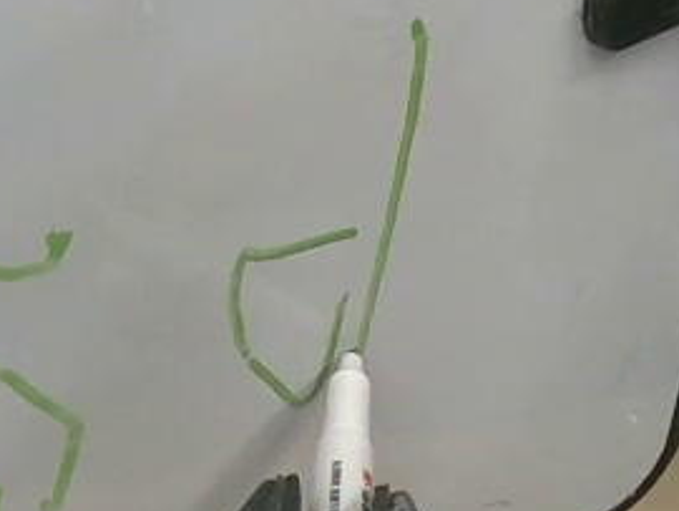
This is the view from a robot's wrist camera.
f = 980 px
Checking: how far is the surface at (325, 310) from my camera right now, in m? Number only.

0.186

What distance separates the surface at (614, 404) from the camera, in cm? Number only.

26.1

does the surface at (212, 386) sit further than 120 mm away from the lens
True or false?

True.

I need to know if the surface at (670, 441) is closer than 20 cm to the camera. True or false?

False.

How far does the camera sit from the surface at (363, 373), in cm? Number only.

18.1

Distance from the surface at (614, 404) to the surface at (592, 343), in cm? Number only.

3.2

